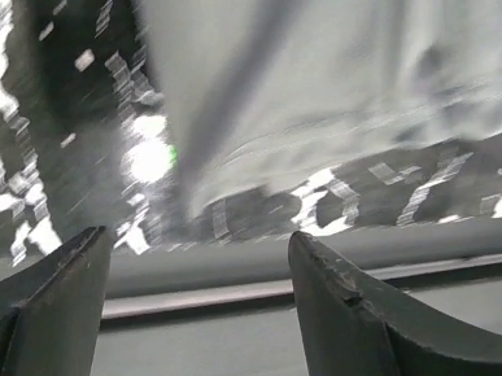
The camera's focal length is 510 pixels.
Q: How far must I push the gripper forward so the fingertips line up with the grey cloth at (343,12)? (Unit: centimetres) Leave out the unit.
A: 8.7
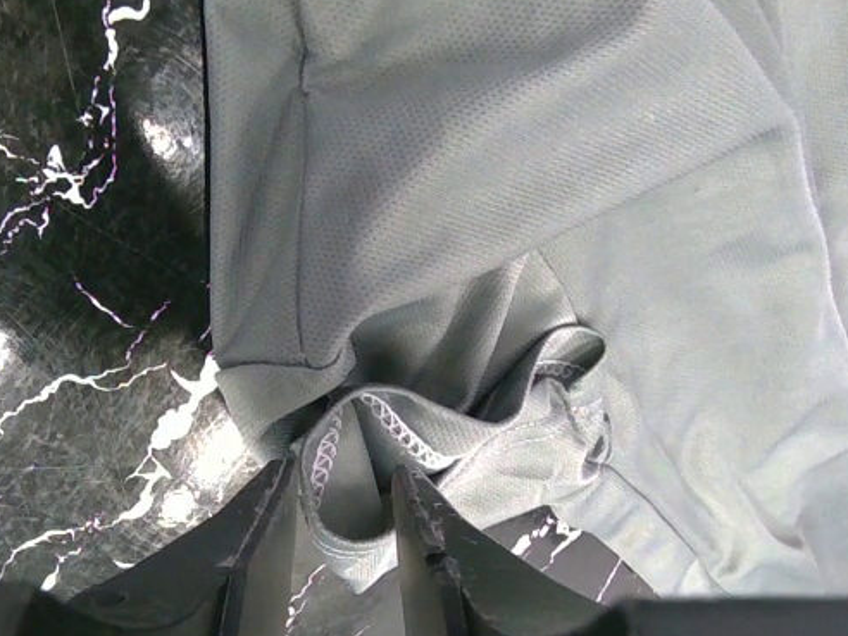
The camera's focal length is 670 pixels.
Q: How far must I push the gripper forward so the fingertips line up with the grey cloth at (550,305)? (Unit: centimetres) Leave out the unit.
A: 7.1
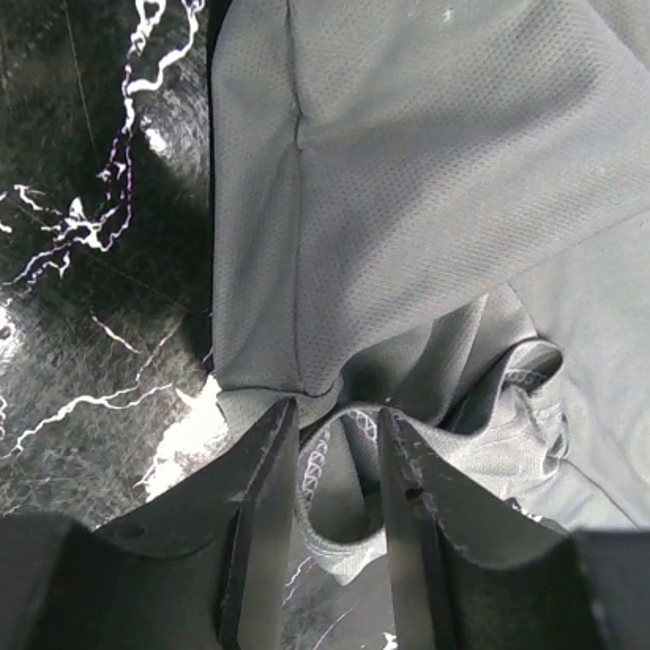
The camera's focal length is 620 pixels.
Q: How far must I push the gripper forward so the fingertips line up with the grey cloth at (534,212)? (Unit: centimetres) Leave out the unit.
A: 4.2
